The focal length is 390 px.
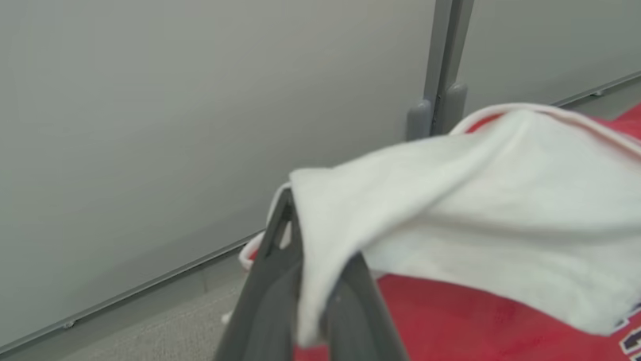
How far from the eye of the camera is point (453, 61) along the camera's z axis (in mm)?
551

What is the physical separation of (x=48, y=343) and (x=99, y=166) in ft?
1.336

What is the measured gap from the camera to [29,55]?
31.4 centimetres

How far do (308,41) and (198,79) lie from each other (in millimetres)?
125

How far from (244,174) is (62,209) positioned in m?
0.221

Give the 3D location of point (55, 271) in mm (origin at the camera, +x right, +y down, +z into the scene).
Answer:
(-368, 127, 543)

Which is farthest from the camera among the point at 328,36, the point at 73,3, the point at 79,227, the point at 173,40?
the point at 79,227

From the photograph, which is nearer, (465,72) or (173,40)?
(173,40)

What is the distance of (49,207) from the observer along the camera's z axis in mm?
451

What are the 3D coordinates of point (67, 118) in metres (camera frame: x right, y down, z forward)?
(-0.249, -0.061, 0.373)

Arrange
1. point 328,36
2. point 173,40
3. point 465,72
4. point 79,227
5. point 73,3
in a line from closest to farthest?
1. point 73,3
2. point 173,40
3. point 328,36
4. point 79,227
5. point 465,72

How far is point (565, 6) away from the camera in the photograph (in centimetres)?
54.5

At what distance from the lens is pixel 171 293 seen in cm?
67.1

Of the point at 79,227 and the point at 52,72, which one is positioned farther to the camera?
the point at 79,227

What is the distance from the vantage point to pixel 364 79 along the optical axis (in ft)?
1.617

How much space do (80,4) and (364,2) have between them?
269 millimetres

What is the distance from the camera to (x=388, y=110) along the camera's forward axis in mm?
558

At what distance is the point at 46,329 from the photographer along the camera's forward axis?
2.115 ft

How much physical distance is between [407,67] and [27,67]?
1.366 ft

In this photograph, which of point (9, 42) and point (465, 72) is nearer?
point (9, 42)

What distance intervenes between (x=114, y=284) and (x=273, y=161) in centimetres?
32.8

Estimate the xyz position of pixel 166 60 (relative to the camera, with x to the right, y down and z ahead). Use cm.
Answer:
(-15.0, -11.5, 36.7)

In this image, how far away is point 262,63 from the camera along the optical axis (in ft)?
1.356
